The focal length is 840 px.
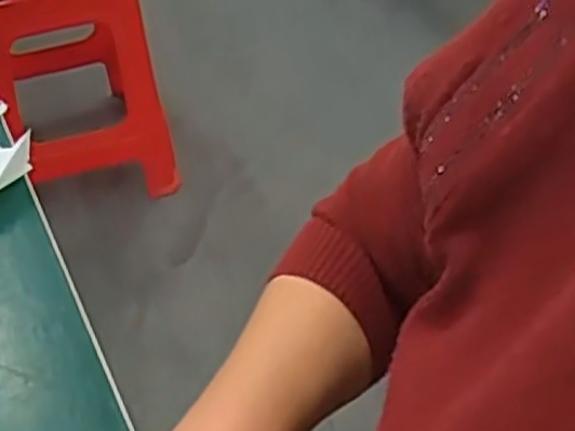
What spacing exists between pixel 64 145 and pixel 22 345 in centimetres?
113.9

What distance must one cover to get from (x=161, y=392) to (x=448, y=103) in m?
1.17

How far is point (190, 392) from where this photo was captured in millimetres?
1400

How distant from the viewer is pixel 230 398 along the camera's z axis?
37.4cm

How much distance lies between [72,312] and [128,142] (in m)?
1.24

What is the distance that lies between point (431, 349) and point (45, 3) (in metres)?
1.32

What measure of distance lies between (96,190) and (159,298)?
0.906 ft

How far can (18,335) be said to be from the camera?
0.48 metres

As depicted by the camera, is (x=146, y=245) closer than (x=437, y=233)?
No

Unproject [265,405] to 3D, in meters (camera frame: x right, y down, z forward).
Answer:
(-0.010, 0.084, 0.374)

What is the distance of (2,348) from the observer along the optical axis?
47.8cm

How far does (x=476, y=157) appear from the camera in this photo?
0.905ft

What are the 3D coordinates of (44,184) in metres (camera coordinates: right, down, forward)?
(-0.462, -0.061, 1.555)

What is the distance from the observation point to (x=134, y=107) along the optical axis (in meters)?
1.72

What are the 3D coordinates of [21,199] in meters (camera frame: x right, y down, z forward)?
(-0.191, -0.012, 0.584)

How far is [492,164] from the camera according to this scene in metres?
0.27

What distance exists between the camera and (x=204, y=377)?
1444 mm

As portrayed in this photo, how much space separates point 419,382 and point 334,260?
6.20 inches

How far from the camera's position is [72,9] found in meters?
1.50
